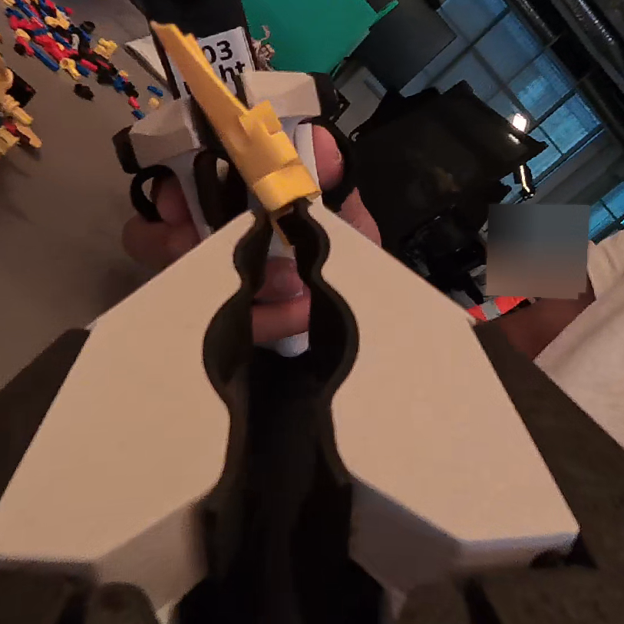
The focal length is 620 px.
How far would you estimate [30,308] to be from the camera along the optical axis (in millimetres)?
235

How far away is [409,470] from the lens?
0.247 feet

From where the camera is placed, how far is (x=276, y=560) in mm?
225

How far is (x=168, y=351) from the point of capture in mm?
91

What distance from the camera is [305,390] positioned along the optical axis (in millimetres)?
321

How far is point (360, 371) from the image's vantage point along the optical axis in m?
0.089

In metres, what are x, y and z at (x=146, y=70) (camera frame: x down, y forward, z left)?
(-0.239, 0.582, 0.164)

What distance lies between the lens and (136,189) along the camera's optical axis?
0.894ft

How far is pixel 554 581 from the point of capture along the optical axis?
0.065m

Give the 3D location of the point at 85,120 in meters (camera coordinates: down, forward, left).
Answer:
(-0.126, 0.389, 0.149)

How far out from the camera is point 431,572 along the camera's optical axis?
70 mm

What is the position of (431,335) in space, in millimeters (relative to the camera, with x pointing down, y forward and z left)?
(3, 95, -18)
